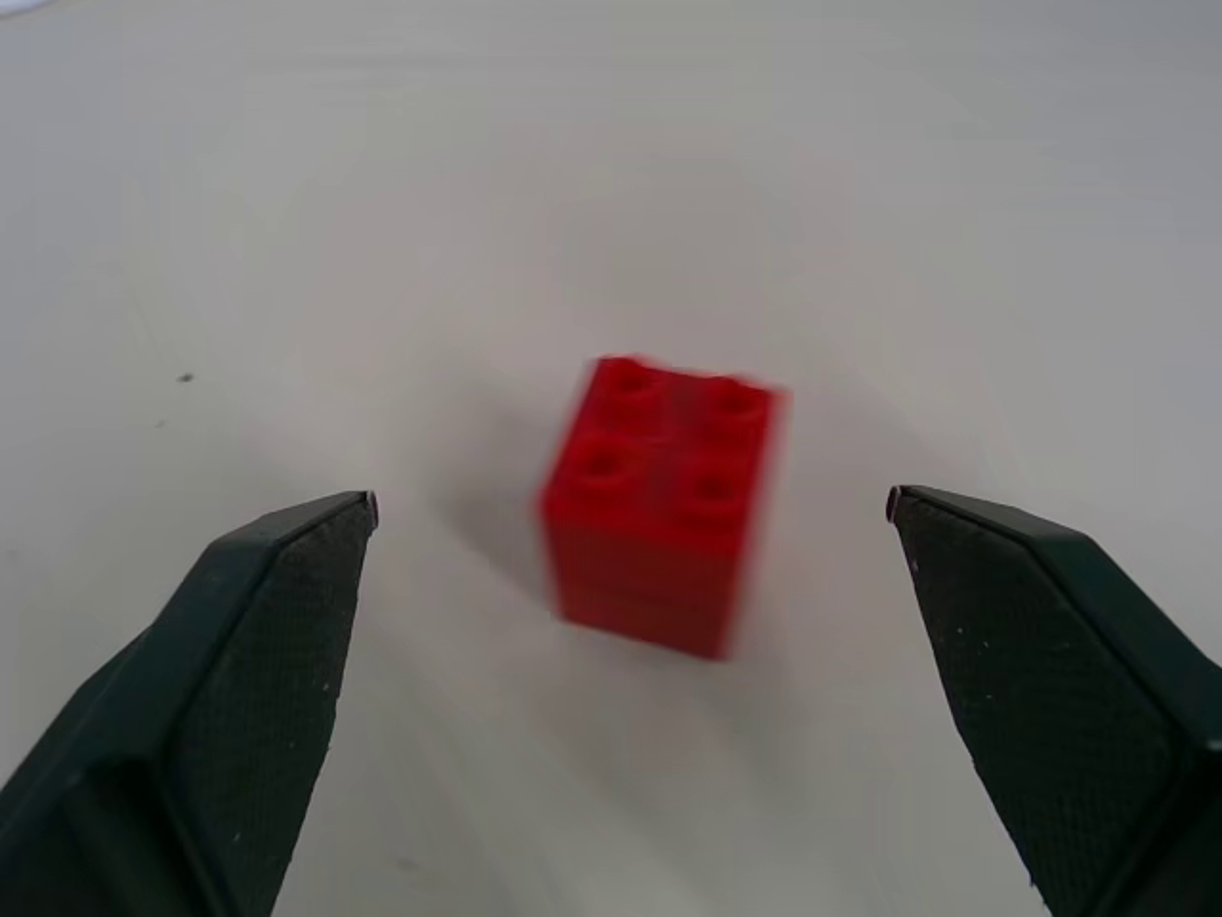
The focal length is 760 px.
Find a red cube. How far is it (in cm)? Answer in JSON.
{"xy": [661, 505], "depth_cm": 11.1}
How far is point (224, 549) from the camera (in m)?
0.073
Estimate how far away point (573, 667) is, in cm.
12.9
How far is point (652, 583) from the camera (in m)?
0.117
